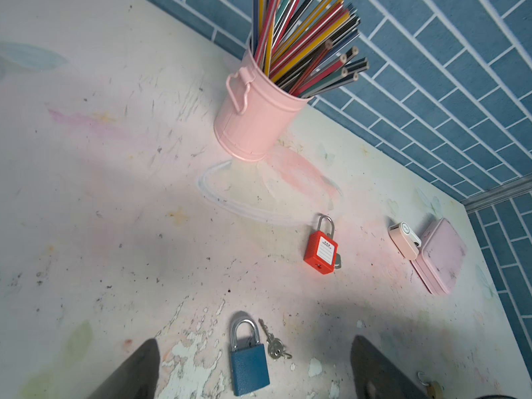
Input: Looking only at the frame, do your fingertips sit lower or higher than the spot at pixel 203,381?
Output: higher
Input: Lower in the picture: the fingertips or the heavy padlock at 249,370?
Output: the heavy padlock at 249,370
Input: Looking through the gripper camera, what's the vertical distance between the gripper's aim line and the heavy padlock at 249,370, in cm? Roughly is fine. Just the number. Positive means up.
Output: -13
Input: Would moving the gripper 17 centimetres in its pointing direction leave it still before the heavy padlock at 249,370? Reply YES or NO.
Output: NO
